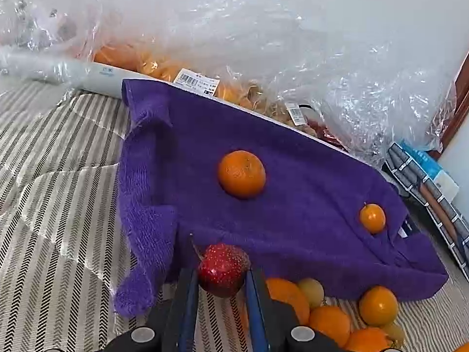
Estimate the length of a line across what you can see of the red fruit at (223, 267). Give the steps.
Real size ≈ 2.2 cm
Edge pixels: (213, 293), (232, 245)
Size in pixels = √((232 - 213)² + (293 - 245)²) = 52 px
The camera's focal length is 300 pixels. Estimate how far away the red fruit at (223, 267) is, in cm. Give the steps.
Distance = focal length × real size / size in pixels = 300 × 2.2 / 52 = 12.7 cm
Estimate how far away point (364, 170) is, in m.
0.40
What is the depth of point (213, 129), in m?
0.32
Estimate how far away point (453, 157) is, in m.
0.61
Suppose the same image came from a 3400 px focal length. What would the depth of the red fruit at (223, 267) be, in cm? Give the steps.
Distance = focal length × real size / size in pixels = 3400 × 2.2 / 52 = 143.8 cm
